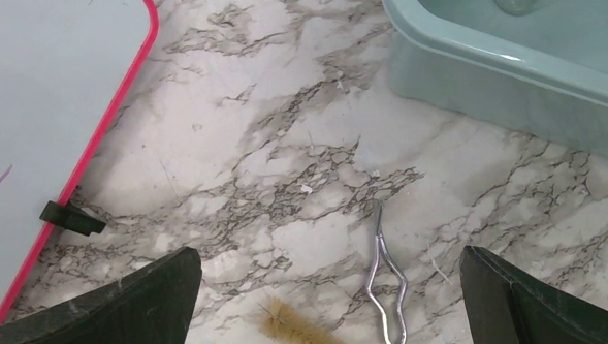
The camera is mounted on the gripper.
Would you say the teal bin at (552,102) lies more than 0.12m from where the camera is?
a) Yes b) No
a) Yes
Determine whether the metal forceps at (392,309) is positioned at a distance of less than 0.25m from the camera.
a) Yes b) No
b) No
Out of the point at (425,148) and the brush at (315,342), which one is the farther away?
a) the brush at (315,342) b) the point at (425,148)
b) the point at (425,148)
